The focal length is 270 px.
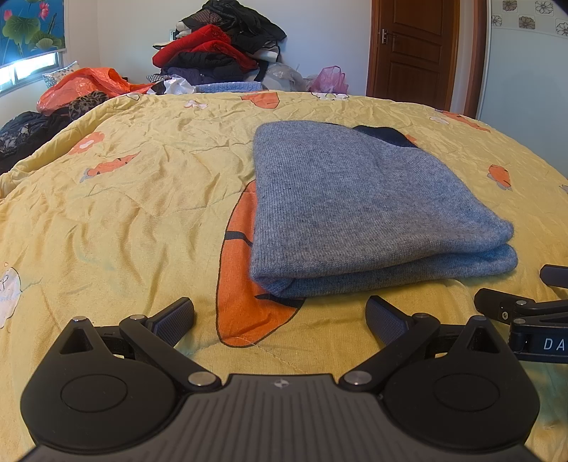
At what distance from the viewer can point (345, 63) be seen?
190.4 cm

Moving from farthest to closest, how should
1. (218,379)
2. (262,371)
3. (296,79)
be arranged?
(296,79)
(262,371)
(218,379)

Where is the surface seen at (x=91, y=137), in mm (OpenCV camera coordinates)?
(-382, -201, 409)

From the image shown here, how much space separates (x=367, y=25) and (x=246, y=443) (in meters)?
2.57

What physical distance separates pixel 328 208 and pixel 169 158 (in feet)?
0.75

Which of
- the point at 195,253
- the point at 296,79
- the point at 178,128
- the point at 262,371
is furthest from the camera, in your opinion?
the point at 296,79

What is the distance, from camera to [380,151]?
0.771 ft

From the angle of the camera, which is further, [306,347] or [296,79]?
[296,79]

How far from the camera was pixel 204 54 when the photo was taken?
1260 millimetres

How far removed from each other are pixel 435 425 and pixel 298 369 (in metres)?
0.09

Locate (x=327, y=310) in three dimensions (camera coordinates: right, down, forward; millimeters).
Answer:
(26, 41, 144)

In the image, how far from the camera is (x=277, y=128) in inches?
10.33

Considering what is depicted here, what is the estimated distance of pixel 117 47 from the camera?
172.7 centimetres

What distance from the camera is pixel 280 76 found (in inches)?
61.76

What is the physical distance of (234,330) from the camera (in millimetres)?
132

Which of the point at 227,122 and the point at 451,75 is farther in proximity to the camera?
the point at 451,75

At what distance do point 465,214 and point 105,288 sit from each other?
0.859 ft

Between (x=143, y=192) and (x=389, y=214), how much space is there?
0.734ft

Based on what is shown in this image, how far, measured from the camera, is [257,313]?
141 millimetres

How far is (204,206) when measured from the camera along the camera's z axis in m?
0.22

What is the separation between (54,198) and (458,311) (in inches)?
15.97

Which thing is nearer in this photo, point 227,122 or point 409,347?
point 409,347

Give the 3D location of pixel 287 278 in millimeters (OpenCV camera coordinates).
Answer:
(4, 23, 144)
